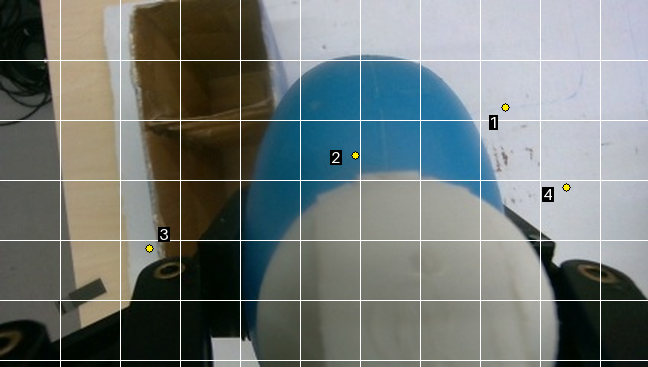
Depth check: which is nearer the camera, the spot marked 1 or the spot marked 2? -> spot marked 2
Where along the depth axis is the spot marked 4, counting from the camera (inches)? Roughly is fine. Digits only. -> 16
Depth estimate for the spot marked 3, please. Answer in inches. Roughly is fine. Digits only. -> 16
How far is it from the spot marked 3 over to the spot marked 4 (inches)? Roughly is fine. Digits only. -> 21
